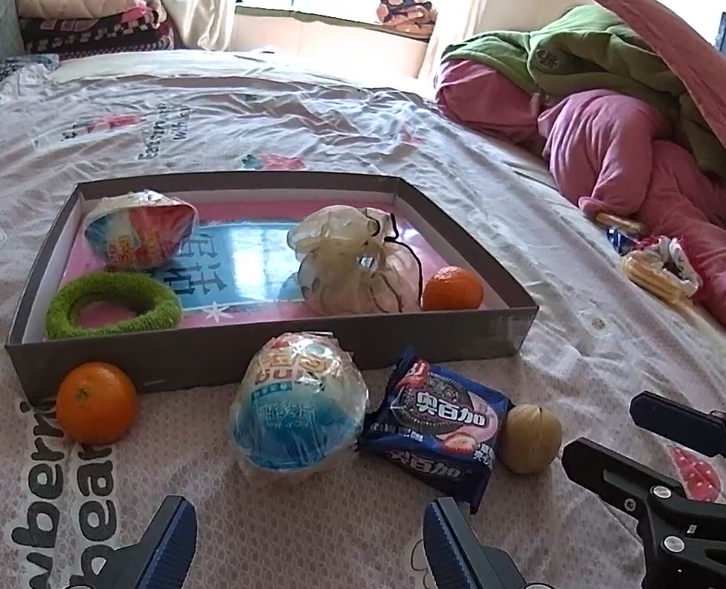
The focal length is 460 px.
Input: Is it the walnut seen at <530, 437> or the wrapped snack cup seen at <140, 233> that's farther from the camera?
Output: wrapped snack cup
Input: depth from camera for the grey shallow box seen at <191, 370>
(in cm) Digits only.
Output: 20.9
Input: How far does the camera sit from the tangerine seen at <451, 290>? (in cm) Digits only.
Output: 26.6
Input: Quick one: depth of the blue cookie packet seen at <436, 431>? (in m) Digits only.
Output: 0.190
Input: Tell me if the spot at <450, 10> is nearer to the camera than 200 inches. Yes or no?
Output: Yes.
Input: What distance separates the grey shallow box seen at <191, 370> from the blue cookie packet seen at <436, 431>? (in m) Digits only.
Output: 0.119
